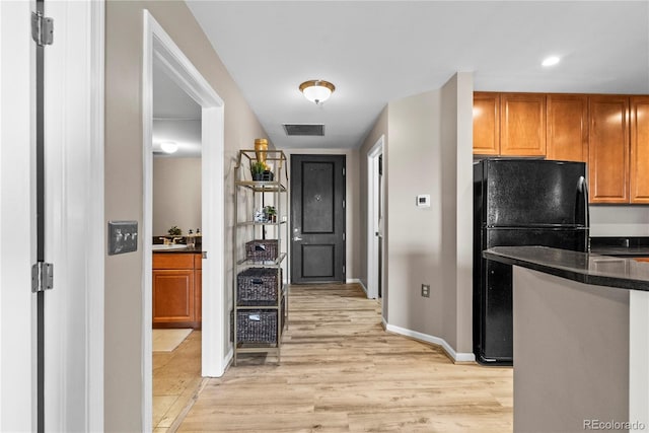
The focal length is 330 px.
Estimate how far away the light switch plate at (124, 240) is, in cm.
126.7
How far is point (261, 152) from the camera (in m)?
2.92
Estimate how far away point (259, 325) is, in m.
2.69
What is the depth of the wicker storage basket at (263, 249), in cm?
287.5
